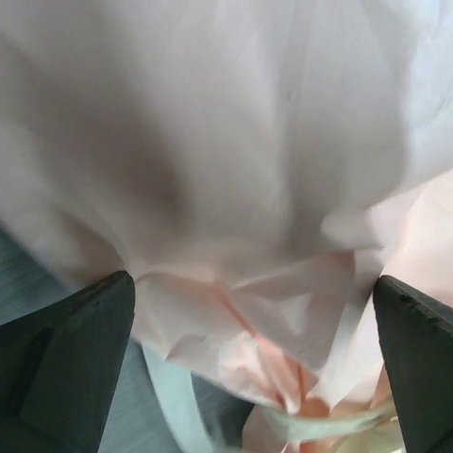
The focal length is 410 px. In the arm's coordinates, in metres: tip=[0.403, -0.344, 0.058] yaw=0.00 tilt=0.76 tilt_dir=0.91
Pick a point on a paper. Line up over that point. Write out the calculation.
Paper: at (184, 141)
Where the gripper would land: (250, 277)
Offset right in the image ≈ -0.022 m
Offset up in the image ≈ 0.050 m
Image right, in the arm's axes = (cos(yaw), sin(yaw)) = (cos(0.00), sin(0.00)) = (1.000, 0.000)
Image up, in the arm's axes = (-sin(yaw), cos(yaw)) = (0.000, 1.000)
Move = offset right * image right + offset up * image up = -0.022 * (1.000, 0.000) + 0.050 * (0.000, 1.000) = (-0.022, 0.050) m
Goal = tip + move = (0.403, -0.344) + (-0.022, 0.050) = (0.381, -0.294) m
Length of the move = sqrt((-0.022)^2 + 0.050^2) = 0.055 m
Already lined up (within 0.02 m)? 0.055 >= 0.02, so no
